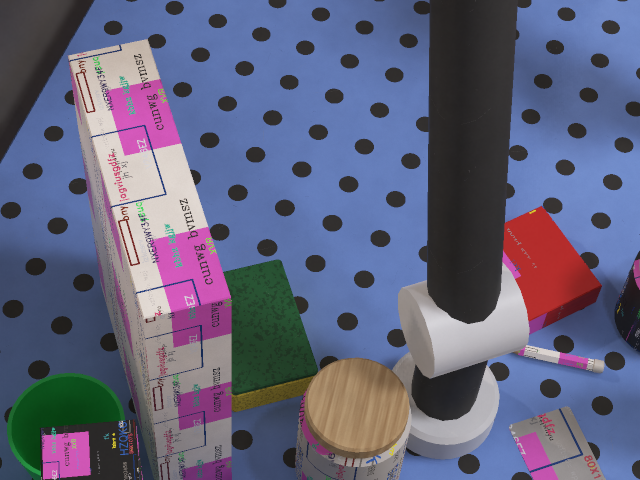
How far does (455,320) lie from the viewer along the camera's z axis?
1053 millimetres

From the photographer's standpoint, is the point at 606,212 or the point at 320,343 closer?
the point at 320,343

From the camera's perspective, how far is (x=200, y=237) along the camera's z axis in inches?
36.90

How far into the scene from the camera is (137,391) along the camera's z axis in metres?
1.12

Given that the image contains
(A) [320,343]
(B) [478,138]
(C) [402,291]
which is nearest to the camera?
(B) [478,138]

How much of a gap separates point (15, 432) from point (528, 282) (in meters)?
0.43

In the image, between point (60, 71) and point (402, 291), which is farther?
point (60, 71)

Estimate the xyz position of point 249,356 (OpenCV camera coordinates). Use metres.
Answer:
(-0.055, 0.091, 1.191)

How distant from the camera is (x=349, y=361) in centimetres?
110.4

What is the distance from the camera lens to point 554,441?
1204 millimetres

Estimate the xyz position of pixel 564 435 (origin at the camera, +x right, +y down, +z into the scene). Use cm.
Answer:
(19.4, 15.5, 120.7)

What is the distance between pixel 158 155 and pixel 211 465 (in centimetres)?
26.3

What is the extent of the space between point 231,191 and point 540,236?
0.878 feet

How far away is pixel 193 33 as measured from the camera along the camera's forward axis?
141.0 cm

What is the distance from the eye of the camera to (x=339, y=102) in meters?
1.38

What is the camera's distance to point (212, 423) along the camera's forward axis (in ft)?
3.46

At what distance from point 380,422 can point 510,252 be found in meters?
0.25

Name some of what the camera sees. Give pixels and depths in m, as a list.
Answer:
- pencil (562, 358): 1.234 m
- jar (353, 423): 1.078 m
